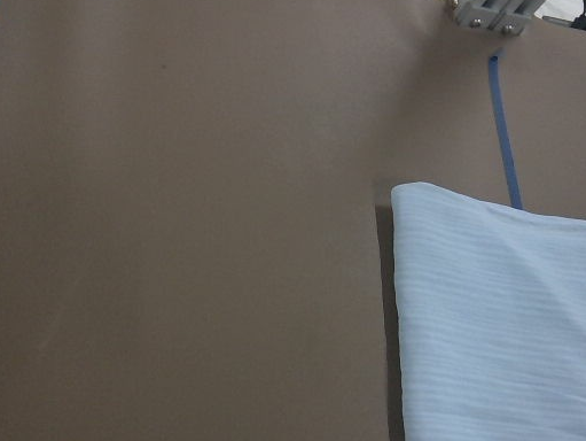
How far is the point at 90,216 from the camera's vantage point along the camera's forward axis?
1.074 feet

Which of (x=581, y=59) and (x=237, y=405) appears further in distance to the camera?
(x=581, y=59)

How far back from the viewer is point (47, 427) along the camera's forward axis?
27.6 centimetres

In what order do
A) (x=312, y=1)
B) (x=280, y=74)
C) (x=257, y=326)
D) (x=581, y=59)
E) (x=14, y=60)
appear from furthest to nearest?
(x=581, y=59) → (x=312, y=1) → (x=280, y=74) → (x=14, y=60) → (x=257, y=326)

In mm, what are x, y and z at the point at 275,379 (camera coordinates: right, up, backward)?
(-10, -95, -316)

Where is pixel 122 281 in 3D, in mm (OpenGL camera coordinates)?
(-102, -37, -316)

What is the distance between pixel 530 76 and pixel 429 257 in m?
0.218

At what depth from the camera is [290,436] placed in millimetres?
305

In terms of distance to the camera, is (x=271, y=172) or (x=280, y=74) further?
(x=280, y=74)

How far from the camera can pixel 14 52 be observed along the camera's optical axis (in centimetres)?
35.9

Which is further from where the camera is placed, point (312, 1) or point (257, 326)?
point (312, 1)

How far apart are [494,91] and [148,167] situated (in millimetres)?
298

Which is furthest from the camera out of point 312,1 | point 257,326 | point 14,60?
point 312,1

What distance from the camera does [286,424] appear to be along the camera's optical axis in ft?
1.008

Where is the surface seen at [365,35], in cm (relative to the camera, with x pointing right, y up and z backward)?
(6.0, 15.3, -44.8)

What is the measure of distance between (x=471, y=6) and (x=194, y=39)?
0.236 m

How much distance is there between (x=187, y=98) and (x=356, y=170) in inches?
5.15

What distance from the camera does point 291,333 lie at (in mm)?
330

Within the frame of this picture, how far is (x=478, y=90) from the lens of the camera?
17.97 inches

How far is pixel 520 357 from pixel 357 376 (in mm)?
123

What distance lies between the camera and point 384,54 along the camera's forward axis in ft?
1.460

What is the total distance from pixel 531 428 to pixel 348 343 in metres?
0.135

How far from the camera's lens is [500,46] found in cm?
48.5
